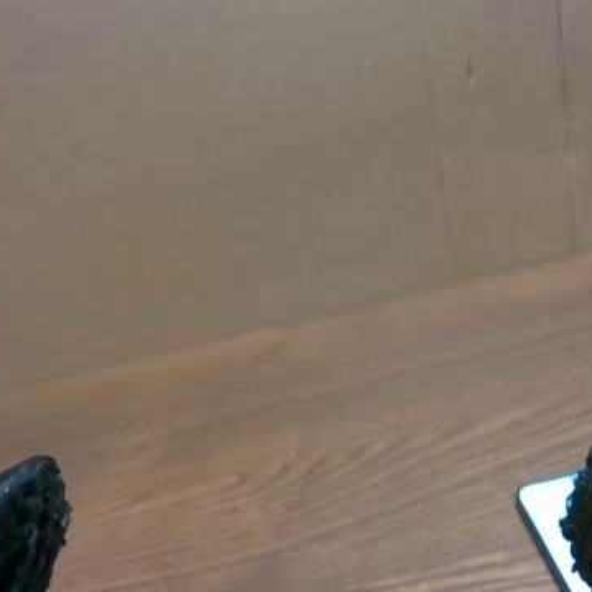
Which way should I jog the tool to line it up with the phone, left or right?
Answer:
Right, that's it.
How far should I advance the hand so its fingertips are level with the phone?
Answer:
0.168 m more.
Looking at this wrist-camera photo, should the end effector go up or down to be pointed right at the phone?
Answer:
Nudge it down.
